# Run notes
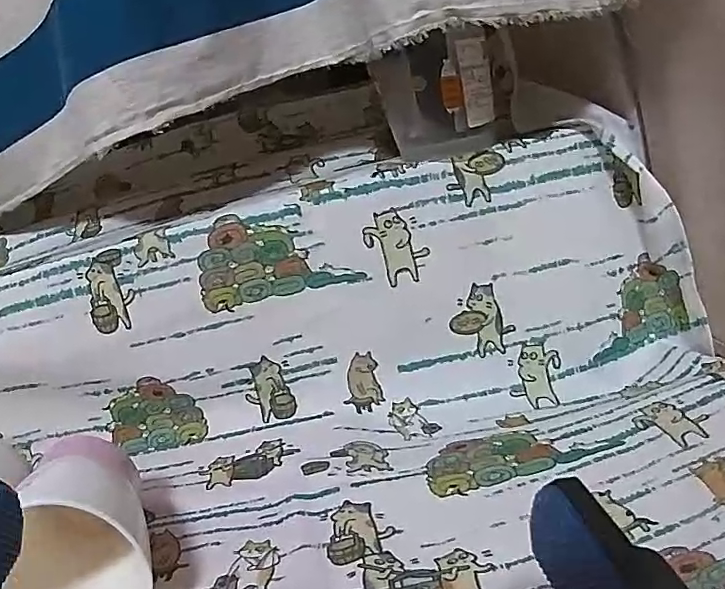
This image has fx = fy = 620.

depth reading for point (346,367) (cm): 43.5
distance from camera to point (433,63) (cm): 38.5
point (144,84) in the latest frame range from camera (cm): 34.6
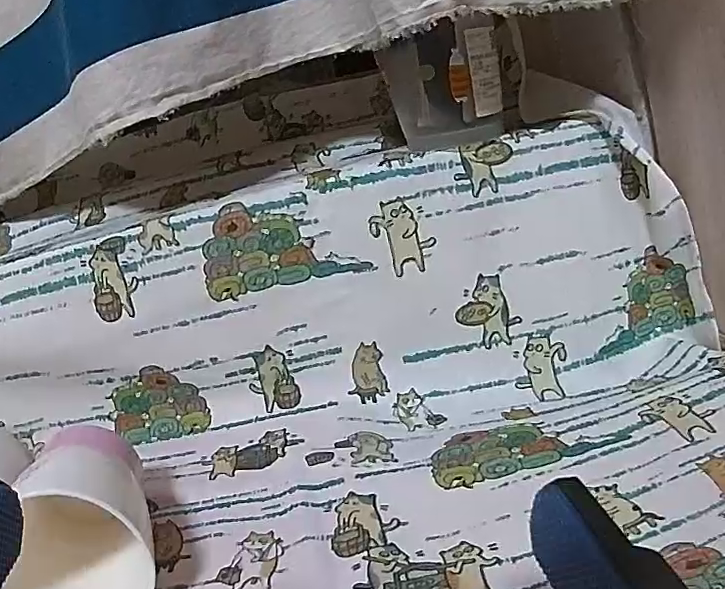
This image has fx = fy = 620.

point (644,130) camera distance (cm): 42.5
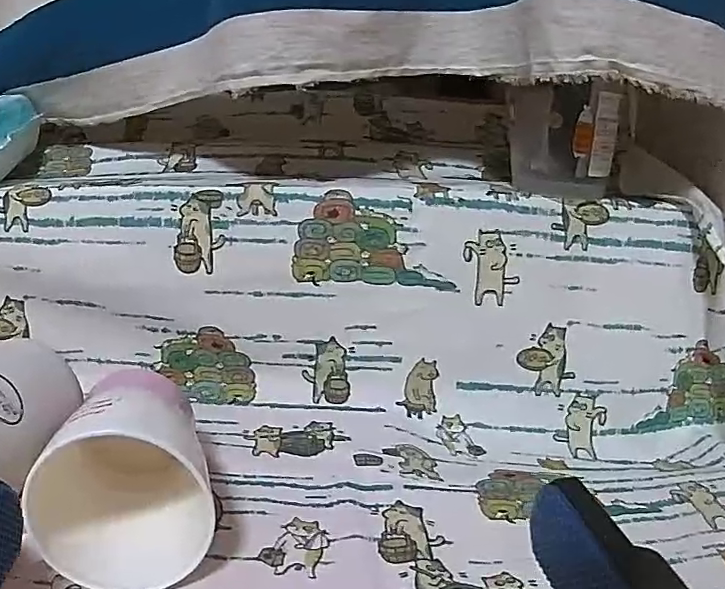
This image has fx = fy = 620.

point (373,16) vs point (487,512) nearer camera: point (487,512)
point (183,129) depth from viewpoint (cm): 52.7
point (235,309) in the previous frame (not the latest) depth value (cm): 41.1
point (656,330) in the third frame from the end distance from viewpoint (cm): 43.7
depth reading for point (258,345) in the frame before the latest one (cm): 42.1
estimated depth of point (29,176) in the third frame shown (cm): 45.1
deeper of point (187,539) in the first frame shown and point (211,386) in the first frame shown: point (211,386) in the first frame shown
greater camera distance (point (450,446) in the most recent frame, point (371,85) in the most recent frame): point (371,85) in the most recent frame
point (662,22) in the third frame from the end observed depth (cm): 35.1
